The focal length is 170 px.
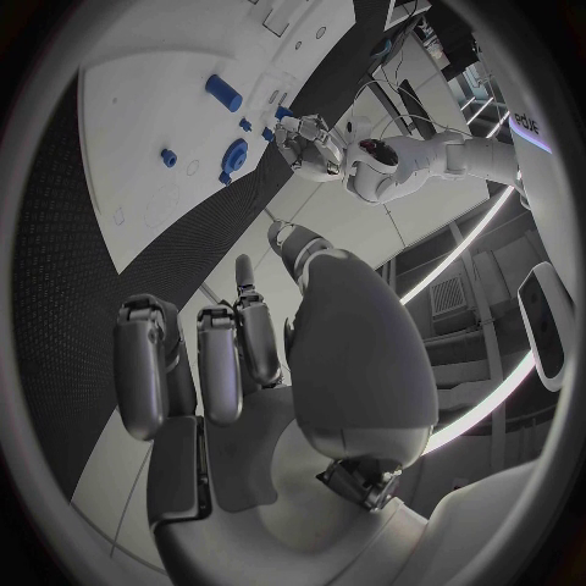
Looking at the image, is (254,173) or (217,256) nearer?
(254,173)

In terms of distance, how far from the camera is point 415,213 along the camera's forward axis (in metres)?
1.168

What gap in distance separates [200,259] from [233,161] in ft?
1.264

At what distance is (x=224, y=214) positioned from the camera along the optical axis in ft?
1.602

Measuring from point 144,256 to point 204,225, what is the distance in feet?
0.655

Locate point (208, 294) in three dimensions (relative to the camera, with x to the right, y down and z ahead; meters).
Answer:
(-0.590, 0.015, 1.154)

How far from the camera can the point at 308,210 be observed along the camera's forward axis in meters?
1.430

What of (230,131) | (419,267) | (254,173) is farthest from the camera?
(419,267)

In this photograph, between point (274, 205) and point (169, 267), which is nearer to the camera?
point (169, 267)

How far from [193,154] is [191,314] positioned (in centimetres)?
113.9

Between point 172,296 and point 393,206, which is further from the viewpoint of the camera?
point 393,206

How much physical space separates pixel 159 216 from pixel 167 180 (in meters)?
0.055

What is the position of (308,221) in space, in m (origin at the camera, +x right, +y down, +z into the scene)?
(0.190, -0.516, 1.449)

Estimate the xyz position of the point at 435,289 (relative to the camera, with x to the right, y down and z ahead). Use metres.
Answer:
(2.195, -0.030, 1.875)

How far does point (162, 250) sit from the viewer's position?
279 millimetres

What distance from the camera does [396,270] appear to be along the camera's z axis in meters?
2.497

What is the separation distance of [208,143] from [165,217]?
11.5 cm

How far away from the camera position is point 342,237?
143.5cm

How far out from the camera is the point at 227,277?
1247mm

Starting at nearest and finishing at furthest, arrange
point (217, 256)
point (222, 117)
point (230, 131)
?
1. point (222, 117)
2. point (230, 131)
3. point (217, 256)

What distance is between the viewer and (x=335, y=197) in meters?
1.346

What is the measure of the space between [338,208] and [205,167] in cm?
136.0

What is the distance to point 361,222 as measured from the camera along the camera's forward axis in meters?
1.352
